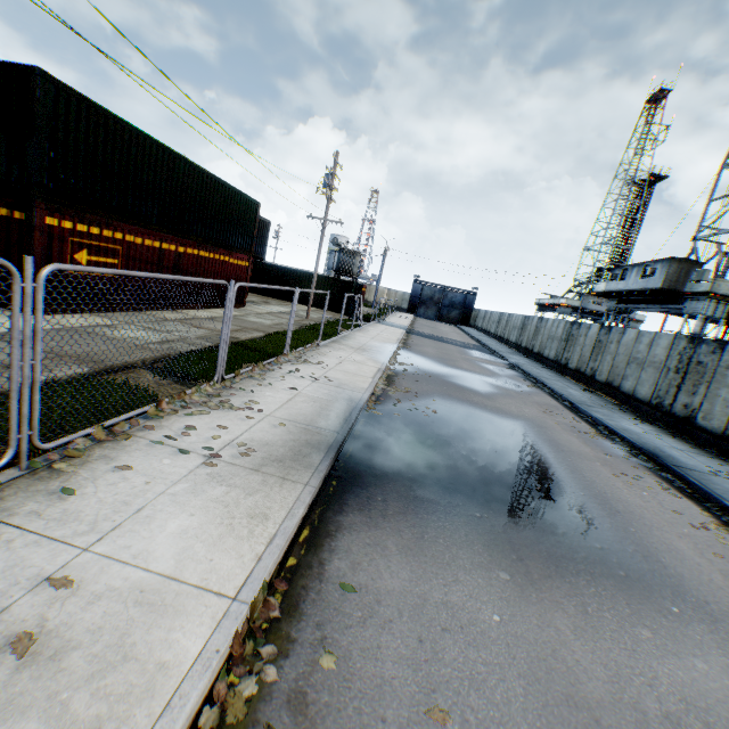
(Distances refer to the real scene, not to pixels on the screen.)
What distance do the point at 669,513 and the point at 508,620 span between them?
533cm

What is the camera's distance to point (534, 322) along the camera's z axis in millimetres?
31406

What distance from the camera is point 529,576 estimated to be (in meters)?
4.22

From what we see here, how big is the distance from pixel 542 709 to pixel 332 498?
2.90m

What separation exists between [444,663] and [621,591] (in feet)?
9.00

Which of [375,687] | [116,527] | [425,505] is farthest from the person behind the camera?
[425,505]

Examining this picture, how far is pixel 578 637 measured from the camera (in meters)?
3.53

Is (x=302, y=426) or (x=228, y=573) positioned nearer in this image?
(x=228, y=573)

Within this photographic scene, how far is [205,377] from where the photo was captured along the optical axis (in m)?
8.24

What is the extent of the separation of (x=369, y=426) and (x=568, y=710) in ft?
17.6

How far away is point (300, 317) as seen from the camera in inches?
914

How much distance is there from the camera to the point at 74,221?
413 inches

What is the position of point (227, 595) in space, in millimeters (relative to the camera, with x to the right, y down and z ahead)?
(-1104, 1855, 2932)

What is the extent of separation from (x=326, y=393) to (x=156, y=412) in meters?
3.87

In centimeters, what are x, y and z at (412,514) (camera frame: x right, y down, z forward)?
(66, 203, 495)

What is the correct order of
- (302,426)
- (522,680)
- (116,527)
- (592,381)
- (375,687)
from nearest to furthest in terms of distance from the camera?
(375,687) → (522,680) → (116,527) → (302,426) → (592,381)

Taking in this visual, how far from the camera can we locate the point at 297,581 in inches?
136

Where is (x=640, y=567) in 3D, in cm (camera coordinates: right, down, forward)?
(369, 272, 487)

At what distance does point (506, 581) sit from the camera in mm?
4066

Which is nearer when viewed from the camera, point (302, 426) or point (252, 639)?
point (252, 639)

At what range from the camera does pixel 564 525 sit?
18.1 feet

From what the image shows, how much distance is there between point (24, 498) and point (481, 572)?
4.73 metres

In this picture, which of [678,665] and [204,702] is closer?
[204,702]
